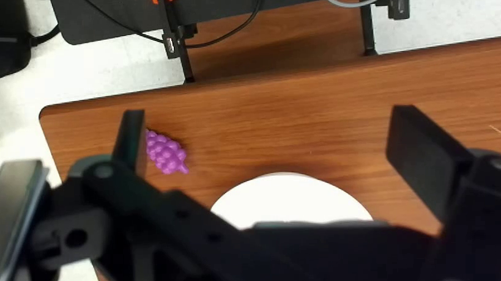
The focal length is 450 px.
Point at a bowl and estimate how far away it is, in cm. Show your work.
Position in the image: (290, 200)
Edge pixels: (215, 203), (349, 194)
Size in pixels = √((349 − 215)² + (203 − 194)²) = 134 px
Physical size ≈ 15.2 cm
Depth = focal length × physical size / size in pixels = 450 × 15.2 / 134 = 51.0 cm
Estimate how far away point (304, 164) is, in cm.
57.9
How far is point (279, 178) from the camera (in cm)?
52.1
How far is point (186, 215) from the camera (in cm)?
9.1
